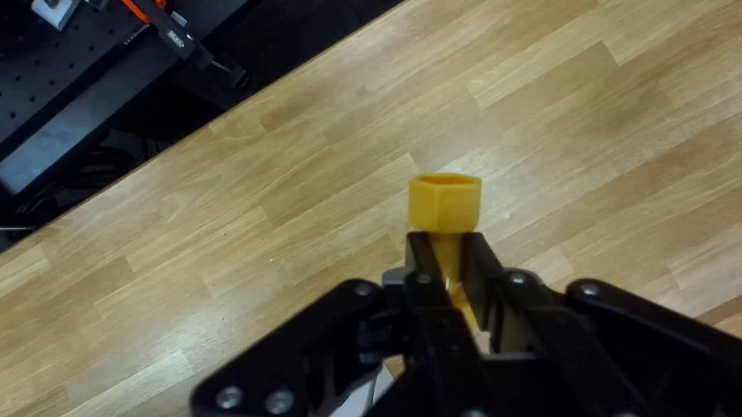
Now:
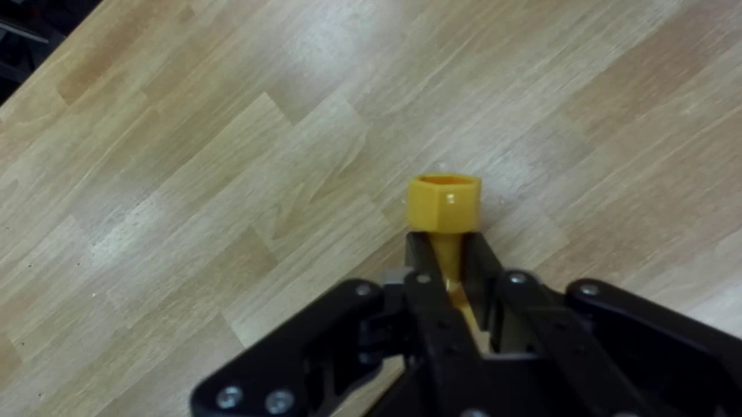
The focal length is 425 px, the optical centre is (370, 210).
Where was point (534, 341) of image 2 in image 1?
on the gripper
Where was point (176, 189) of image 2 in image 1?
[339, 202]
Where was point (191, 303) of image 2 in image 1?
[340, 274]
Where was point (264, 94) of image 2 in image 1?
[408, 154]
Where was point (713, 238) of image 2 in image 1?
[646, 281]
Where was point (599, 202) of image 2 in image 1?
[593, 253]
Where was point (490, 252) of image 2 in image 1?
on the gripper
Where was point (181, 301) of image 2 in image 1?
[333, 272]
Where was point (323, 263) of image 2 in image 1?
hidden
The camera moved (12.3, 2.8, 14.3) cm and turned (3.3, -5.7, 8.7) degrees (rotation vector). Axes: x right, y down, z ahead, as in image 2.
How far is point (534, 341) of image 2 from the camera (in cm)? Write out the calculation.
Match in image 1: it moves with the camera, so can't triangulate
Estimated depth ≈ 9.8 cm
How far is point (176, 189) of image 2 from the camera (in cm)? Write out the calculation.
Match in image 1: (339, 202)
Lens distortion: small
With the camera's turn undone = (339, 202) rotated by (-3.3, 5.7, -8.7) degrees = (382, 228)
Shift in x = 382 - 176 = 206 px
Pixels from centre = 382 - 370 = 12 px
Depth = (focal length * move right - pixels from centre * move ahead) / shift = (425 * 12.3 - 12 * 14.3) / 206 = (5227.5 - 171.6) / 206 = 5055.9 / 206 = 24.5 cm
